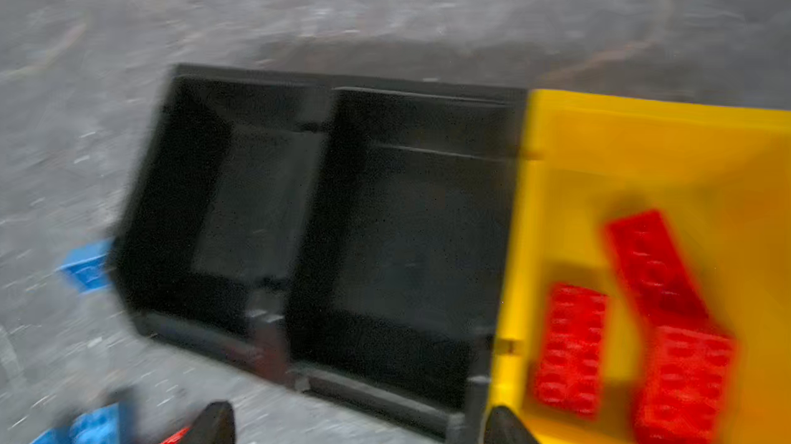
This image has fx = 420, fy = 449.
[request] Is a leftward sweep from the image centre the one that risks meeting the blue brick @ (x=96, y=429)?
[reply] Yes.
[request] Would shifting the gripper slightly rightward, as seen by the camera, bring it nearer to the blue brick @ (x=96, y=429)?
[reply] No.
